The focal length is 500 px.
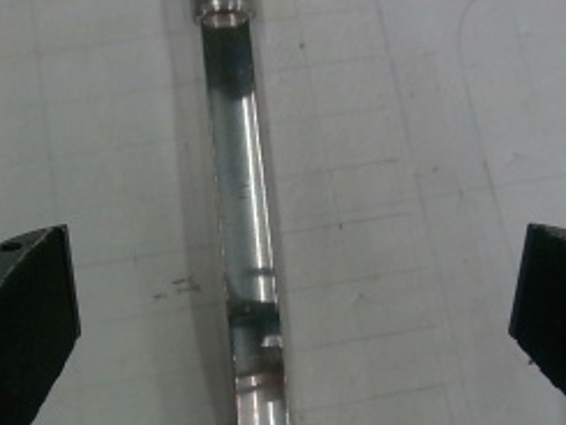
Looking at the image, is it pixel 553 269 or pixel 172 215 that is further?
pixel 172 215

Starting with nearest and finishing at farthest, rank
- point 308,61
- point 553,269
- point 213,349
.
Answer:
point 553,269
point 213,349
point 308,61

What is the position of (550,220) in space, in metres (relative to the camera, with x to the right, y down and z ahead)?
(0.094, 0.003, 0.185)

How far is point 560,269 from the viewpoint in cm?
9.0

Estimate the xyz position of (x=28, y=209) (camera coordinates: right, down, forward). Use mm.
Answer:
(-87, -1, 164)

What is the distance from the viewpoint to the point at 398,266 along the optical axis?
176 mm

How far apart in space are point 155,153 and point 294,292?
2.66 inches

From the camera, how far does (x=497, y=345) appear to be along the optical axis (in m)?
0.175

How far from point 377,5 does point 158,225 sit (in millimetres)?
115

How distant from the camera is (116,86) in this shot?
176 millimetres

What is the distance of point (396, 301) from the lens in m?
0.174

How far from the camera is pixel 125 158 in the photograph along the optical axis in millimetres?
171

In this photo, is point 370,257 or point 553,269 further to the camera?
point 370,257

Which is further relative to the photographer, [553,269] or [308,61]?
[308,61]

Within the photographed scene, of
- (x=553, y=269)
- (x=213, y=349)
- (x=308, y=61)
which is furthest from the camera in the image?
(x=308, y=61)

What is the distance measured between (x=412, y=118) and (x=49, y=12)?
13.7 cm

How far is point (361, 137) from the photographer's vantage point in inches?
7.20

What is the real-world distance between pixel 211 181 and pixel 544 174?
0.119m

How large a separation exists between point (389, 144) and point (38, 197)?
12.4 centimetres

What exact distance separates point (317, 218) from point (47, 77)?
108 mm

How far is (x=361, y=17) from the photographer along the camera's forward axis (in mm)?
191

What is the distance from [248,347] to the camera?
164 millimetres

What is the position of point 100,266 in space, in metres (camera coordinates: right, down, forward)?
(-0.061, 0.018, 0.164)
